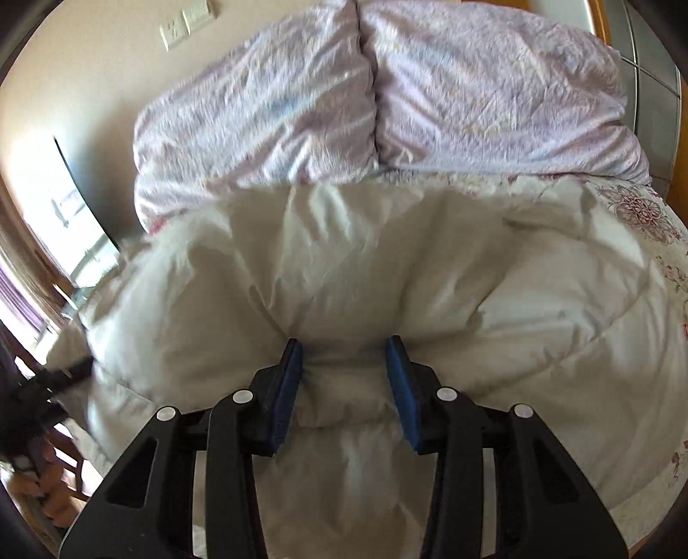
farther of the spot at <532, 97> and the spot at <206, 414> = spot at <532, 97>
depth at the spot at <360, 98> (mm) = 349
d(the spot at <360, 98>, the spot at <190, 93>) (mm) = 379
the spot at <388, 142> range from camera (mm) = 371
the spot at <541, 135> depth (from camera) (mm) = 272
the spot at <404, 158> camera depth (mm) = 369
